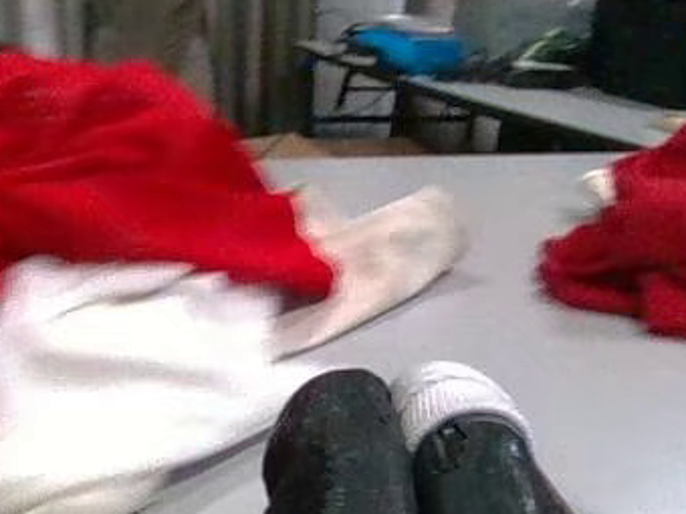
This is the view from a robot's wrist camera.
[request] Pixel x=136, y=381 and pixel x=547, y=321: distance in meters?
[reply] 0.280 metres
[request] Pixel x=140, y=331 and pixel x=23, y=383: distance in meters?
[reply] 0.061 metres
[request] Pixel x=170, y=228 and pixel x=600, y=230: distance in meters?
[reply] 0.295 metres
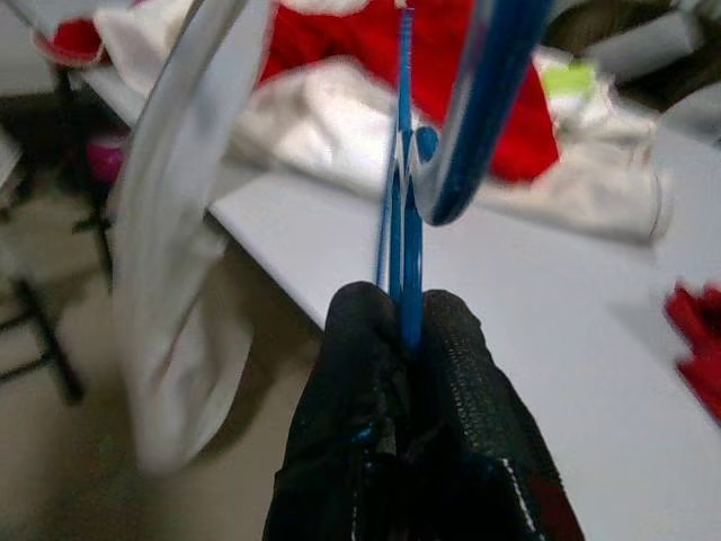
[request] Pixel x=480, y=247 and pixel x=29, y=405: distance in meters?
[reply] 0.946 metres
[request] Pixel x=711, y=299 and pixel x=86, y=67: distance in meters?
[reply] 0.571 metres
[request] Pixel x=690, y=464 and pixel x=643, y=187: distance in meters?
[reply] 0.243 metres
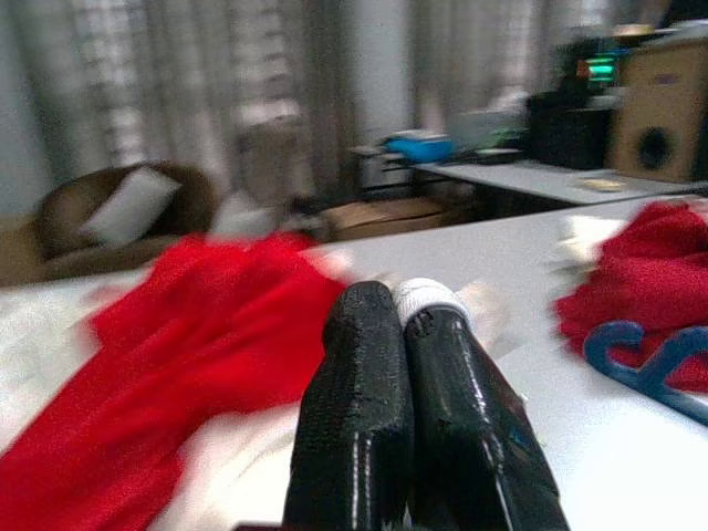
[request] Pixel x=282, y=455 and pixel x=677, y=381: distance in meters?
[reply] 0.336 metres
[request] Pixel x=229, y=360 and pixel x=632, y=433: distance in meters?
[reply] 0.301 metres
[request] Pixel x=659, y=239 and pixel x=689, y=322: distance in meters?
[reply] 0.126 metres
